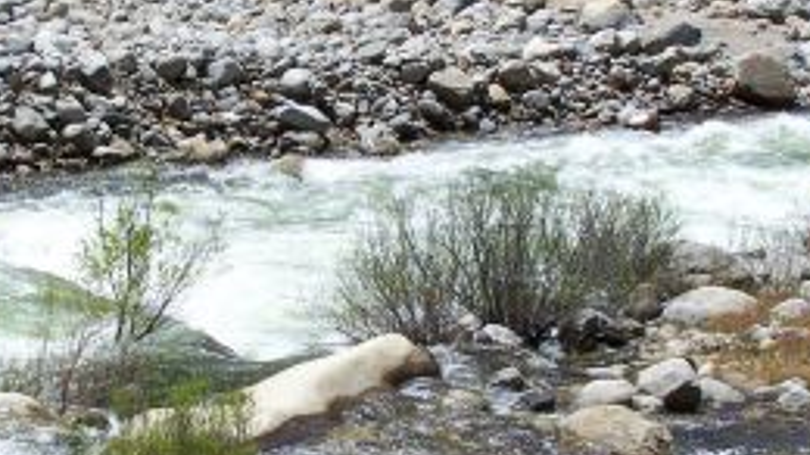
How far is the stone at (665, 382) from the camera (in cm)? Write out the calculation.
Endpoints: (636, 386), (701, 386)
True span ≈ 34.0 cm
Apparent span = 701 − 636 = 65 px
Focal length ≈ 1800 px
Depth = focal length × true span ÷ apparent span = 1800 × 34.0 ÷ 65 = 941.5 cm
